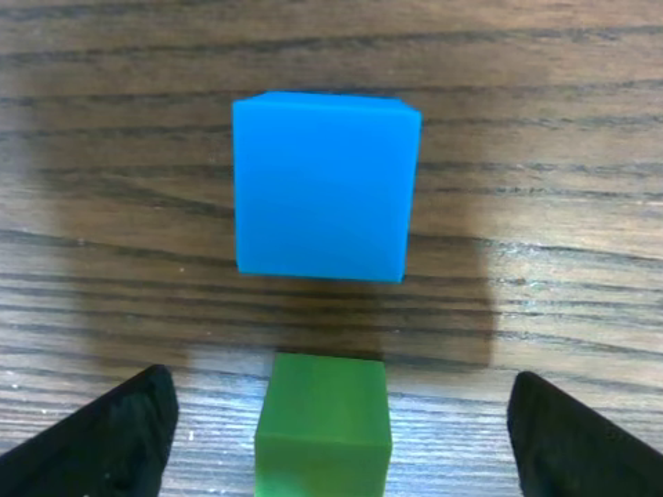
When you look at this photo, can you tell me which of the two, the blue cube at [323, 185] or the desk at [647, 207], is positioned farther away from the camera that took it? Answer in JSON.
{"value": "desk"}
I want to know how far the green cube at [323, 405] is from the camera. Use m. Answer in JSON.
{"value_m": 0.091}
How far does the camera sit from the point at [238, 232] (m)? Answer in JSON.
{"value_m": 0.068}
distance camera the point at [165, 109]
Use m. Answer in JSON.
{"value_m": 0.087}
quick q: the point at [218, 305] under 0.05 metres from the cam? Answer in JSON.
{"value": false}
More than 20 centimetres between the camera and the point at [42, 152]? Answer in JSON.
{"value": false}
